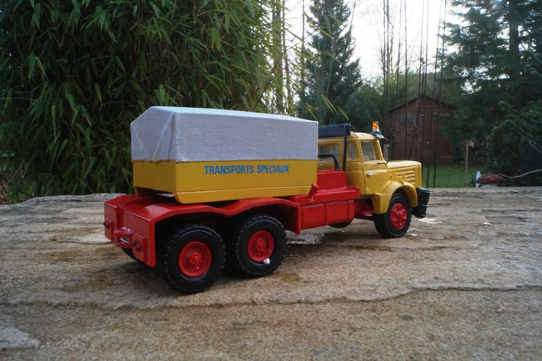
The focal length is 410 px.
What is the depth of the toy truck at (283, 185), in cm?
25.7
